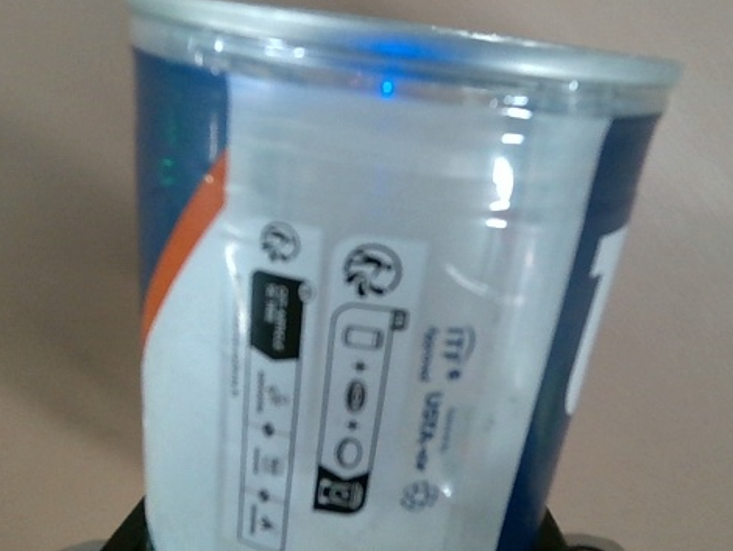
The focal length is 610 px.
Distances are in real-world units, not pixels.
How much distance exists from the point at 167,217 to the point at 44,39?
20.8 centimetres

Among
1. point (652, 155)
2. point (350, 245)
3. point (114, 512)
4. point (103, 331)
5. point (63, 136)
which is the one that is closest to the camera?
point (350, 245)

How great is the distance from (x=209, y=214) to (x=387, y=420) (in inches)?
1.44

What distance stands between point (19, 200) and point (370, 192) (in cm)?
24.7

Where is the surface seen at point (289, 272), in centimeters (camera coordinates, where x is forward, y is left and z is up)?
(7.8, 1.0, 0.0)

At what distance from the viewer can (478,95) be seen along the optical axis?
80mm

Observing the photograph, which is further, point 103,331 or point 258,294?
point 103,331

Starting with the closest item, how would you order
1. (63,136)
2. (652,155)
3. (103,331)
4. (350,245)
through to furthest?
1. (350,245)
2. (652,155)
3. (63,136)
4. (103,331)

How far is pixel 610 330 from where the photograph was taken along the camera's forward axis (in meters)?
0.235

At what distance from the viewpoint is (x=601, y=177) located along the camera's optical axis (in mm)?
97

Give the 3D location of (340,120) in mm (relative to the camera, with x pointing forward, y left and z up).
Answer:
(75, 3, 19)

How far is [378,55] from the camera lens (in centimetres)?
7.8

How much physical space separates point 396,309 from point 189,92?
4.0cm

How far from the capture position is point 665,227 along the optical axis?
219mm

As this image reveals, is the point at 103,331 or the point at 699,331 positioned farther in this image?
the point at 103,331

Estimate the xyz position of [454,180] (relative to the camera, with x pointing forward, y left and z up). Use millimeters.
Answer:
(79, -12, 13)

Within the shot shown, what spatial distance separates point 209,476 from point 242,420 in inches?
0.47

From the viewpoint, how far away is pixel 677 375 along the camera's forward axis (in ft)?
0.772

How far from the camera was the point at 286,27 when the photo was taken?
3.10 inches

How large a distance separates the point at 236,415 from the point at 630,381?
200mm

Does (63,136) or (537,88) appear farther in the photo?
(63,136)

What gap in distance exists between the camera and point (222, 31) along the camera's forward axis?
8.0cm

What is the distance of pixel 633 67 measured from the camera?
117mm
